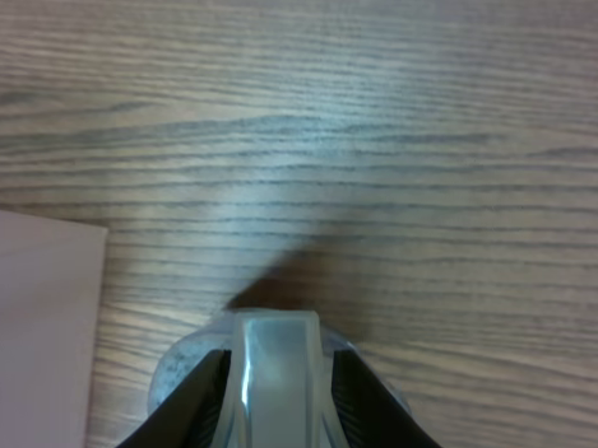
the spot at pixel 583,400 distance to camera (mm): 238
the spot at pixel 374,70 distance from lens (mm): 224
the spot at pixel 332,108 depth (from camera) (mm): 226
